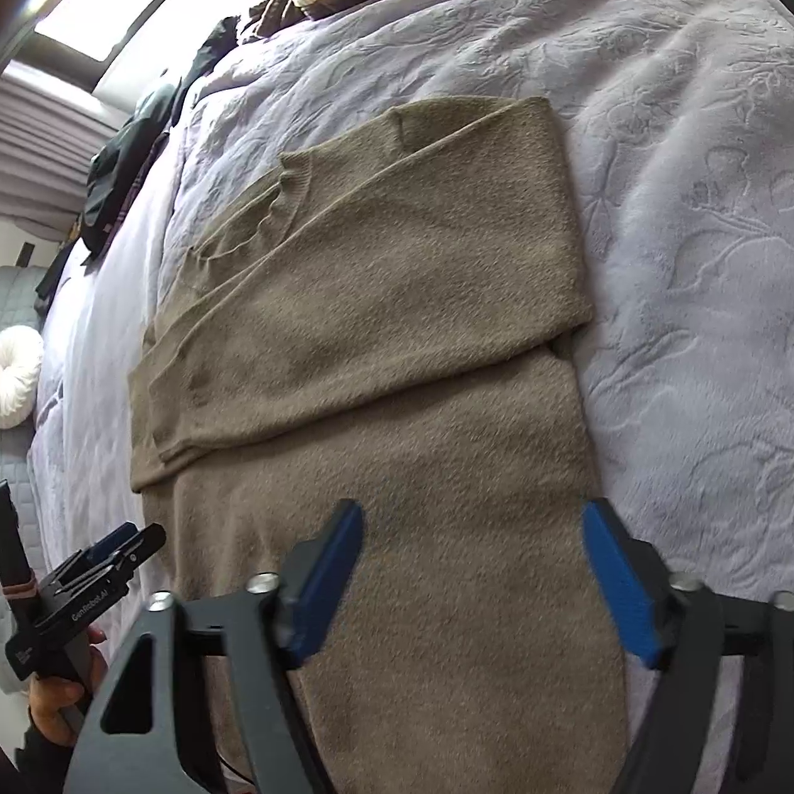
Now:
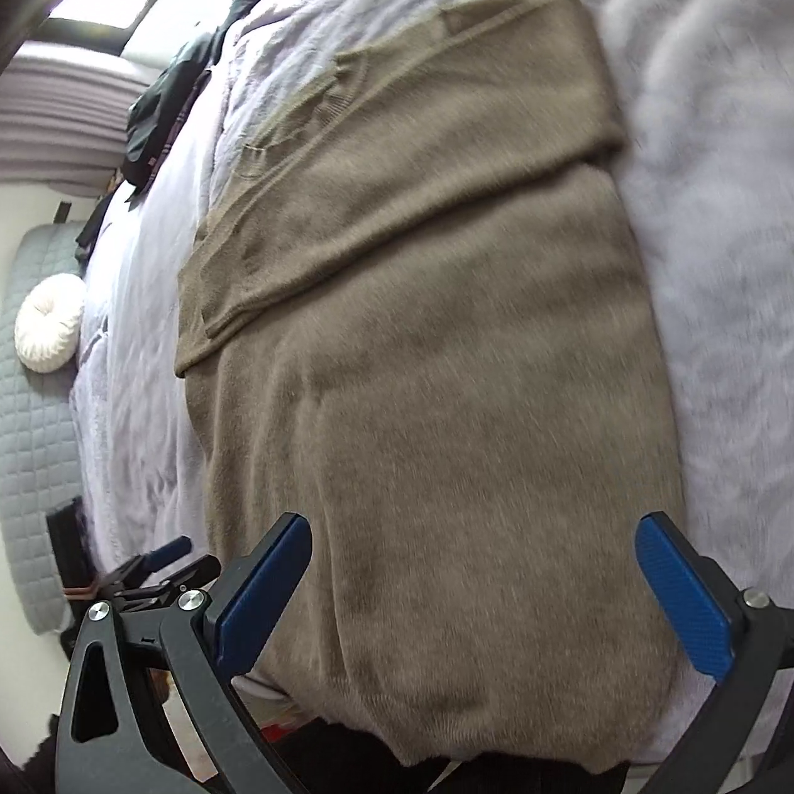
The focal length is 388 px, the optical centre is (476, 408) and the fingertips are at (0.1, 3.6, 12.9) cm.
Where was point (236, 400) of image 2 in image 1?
[195, 534]
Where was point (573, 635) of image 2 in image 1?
[531, 781]
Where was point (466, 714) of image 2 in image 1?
out of view
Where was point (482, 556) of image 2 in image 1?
[447, 720]
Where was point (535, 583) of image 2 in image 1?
[496, 745]
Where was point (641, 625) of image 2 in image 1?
[589, 775]
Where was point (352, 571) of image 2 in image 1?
[329, 719]
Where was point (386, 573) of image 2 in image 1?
[362, 722]
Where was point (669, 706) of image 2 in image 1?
out of view
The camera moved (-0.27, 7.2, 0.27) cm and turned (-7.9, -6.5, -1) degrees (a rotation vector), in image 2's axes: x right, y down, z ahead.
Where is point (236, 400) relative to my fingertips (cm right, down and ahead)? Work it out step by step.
In image 1: (195, 534)
Lens distortion: too large to triangulate
Depth ≈ 27.6 cm
Right of the camera ≈ -19.8 cm
Down from the camera ≈ -0.6 cm
Offset = (right, down, depth) - fingertips = (-19.8, -0.6, 27.6) - (0.1, 3.6, 12.9) = (-19.9, -4.2, 14.7) cm
Between the fingers? no
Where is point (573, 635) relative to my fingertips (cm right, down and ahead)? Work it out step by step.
In image 1: (531, 781)
Lens distortion: too large to triangulate
Depth ≈ 15.2 cm
Right of the camera ≈ 4.4 cm
Down from the camera ≈ 10.4 cm
Offset = (right, down, depth) - fingertips = (4.4, 10.4, 15.2) - (0.1, 3.6, 12.9) = (4.3, 6.8, 2.3) cm
Between the fingers? no
